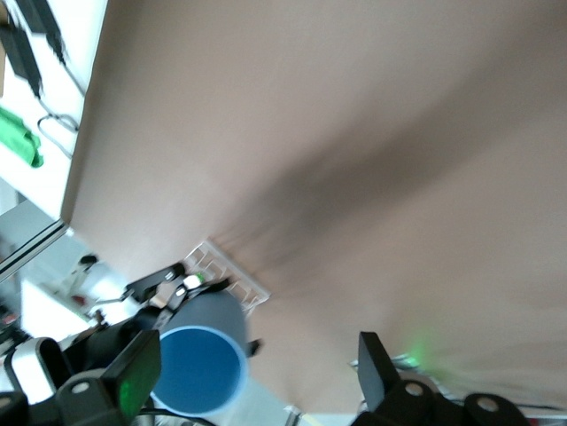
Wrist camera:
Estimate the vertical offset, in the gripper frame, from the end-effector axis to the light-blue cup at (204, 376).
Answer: 4 in down.
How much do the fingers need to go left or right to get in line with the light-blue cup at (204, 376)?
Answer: 2 in left.
